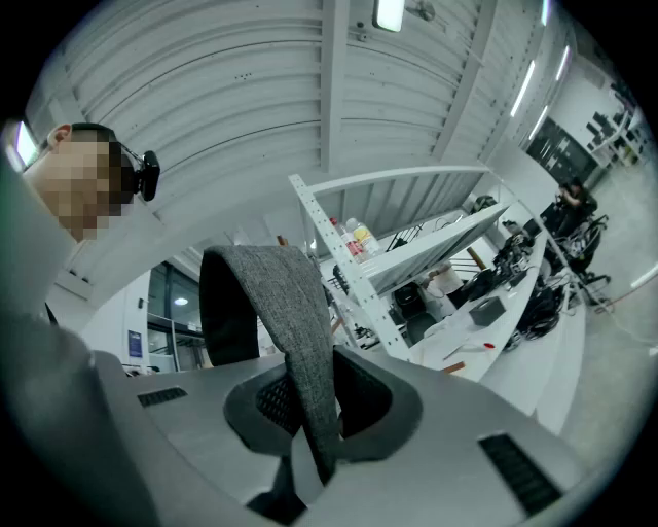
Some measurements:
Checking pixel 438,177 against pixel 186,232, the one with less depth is pixel 438,177.
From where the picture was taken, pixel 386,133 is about 1.49 m away.
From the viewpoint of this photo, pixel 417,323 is 1.33 m away.
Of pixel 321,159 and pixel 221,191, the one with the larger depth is pixel 321,159.
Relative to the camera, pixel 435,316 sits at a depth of 1.29 m.
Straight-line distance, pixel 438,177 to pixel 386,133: 1.16 m.
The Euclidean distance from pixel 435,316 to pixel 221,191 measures 2.40 m.
